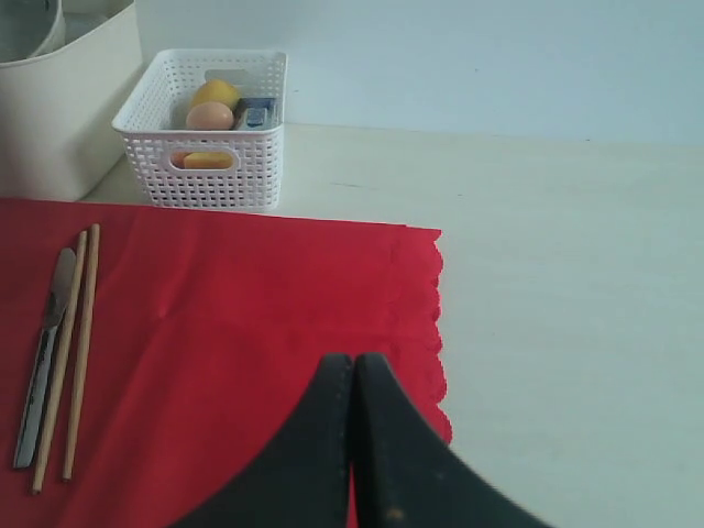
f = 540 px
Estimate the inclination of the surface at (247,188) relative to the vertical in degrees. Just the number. 5
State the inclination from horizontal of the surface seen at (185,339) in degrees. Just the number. 2
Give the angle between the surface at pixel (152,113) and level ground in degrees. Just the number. 87
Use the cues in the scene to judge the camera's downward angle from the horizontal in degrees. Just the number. 40
